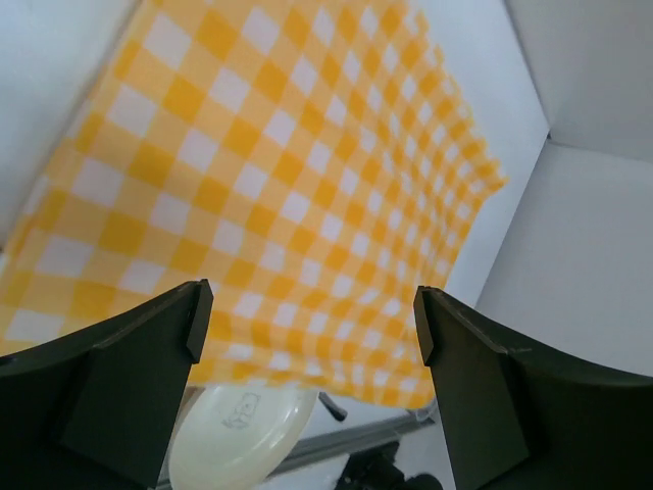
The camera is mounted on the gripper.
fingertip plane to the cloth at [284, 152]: 0.222 metres
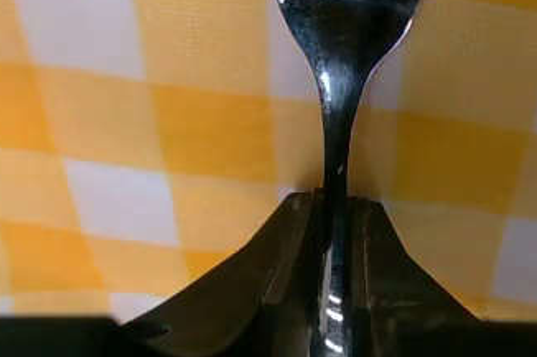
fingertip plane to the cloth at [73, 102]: 0.014 metres
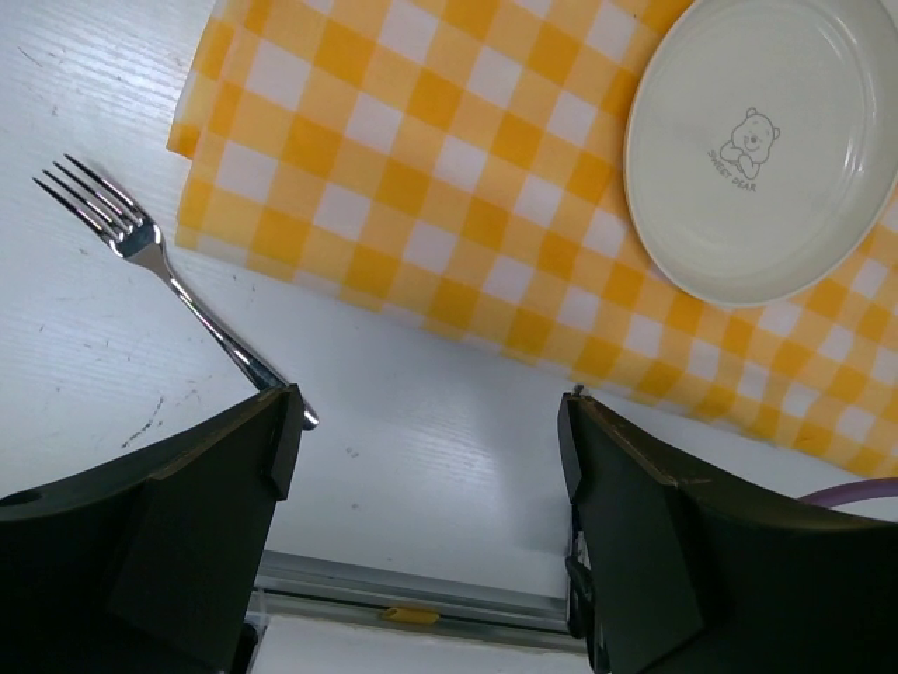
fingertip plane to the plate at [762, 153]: 0.236 metres
